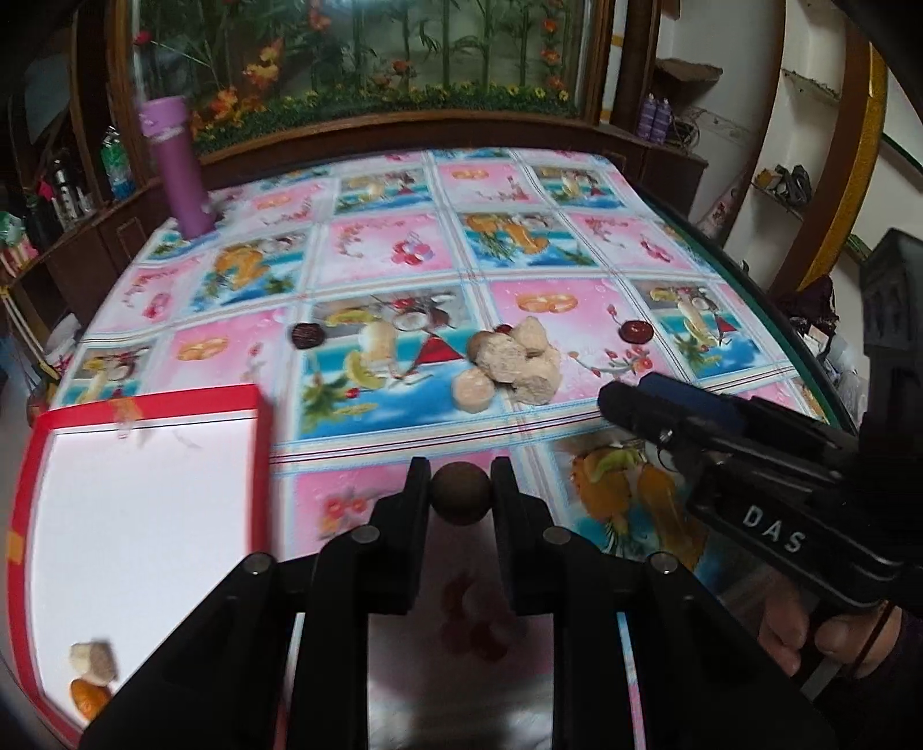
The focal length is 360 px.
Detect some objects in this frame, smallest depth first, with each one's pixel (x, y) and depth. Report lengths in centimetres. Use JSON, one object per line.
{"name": "beige dried chunk", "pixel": [541, 378], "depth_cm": 19.9}
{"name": "beige dried chunk", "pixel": [503, 359], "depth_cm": 19.9}
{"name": "beige dried chunk", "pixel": [473, 391], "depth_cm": 20.5}
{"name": "beige dried chunk", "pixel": [529, 333], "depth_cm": 21.4}
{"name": "purple small bottle", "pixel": [663, 116], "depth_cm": 94.5}
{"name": "purple small bottle", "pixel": [649, 107], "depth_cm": 95.0}

